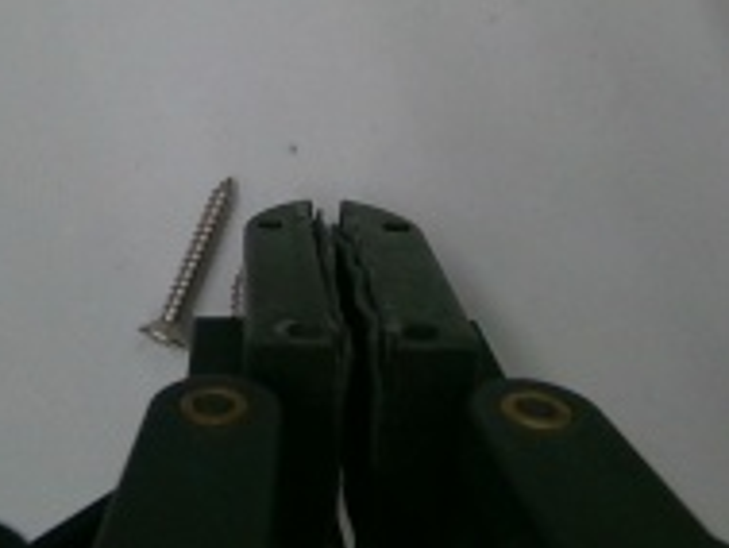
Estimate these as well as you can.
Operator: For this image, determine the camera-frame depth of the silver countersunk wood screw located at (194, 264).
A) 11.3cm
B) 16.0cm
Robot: A)
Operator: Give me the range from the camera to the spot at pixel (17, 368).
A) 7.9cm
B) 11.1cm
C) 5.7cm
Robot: B)
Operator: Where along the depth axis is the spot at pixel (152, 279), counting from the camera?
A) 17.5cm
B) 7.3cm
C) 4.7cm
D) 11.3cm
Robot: D)
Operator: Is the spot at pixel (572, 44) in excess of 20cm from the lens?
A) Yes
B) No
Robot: B)
